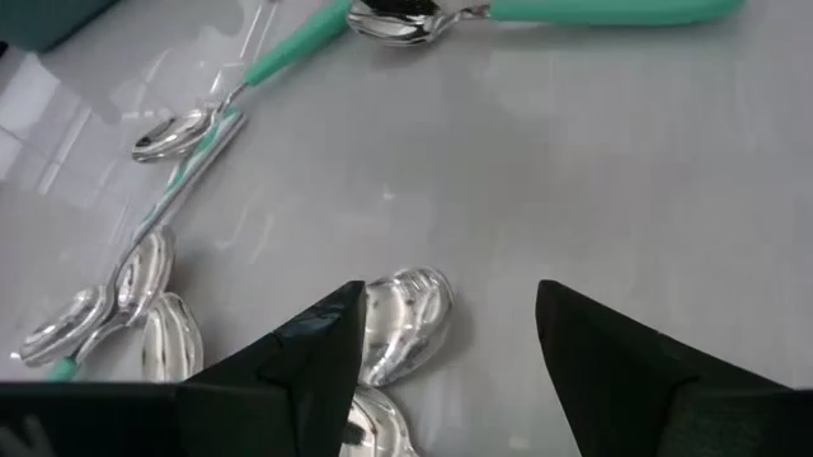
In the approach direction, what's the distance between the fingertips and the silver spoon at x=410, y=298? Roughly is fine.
0.04 meters

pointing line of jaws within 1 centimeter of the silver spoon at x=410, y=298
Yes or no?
no

